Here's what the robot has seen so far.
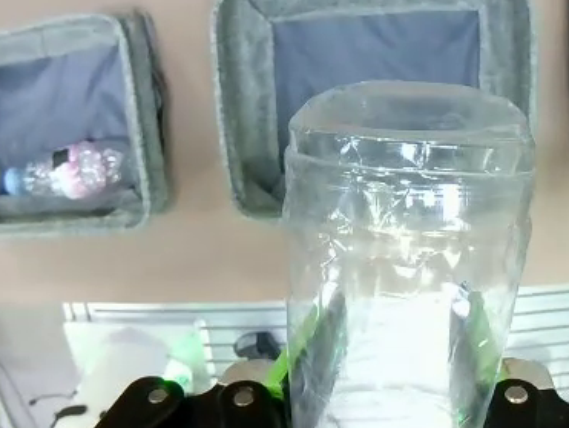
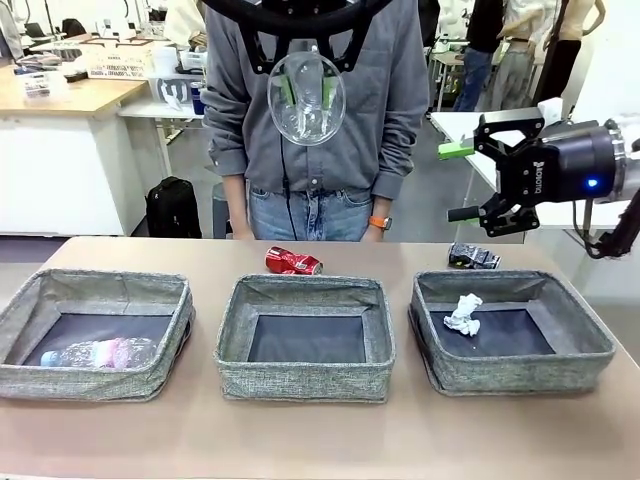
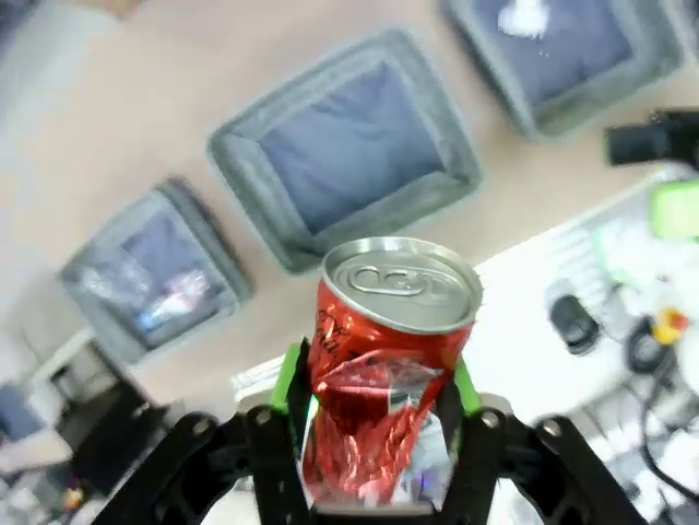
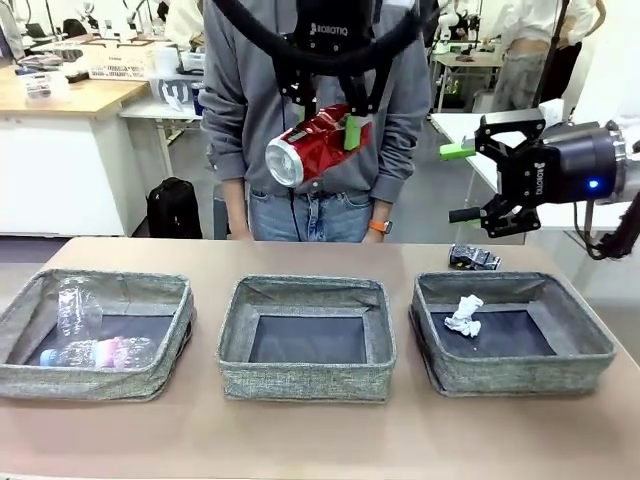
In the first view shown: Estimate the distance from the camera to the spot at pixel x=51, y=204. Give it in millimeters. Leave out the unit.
637
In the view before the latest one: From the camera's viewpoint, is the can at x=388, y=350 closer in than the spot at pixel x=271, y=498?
No.
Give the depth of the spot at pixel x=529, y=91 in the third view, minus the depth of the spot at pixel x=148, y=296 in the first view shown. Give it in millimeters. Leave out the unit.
-219
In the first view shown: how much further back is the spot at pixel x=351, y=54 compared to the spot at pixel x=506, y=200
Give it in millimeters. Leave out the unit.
435
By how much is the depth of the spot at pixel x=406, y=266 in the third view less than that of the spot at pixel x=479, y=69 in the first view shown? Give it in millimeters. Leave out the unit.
386
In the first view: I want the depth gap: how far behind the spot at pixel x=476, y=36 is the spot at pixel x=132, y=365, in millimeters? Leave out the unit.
290
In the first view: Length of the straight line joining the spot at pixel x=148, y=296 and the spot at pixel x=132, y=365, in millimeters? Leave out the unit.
185
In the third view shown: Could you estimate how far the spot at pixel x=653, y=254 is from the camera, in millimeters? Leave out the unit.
542
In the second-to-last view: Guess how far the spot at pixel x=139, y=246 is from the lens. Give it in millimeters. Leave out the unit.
587
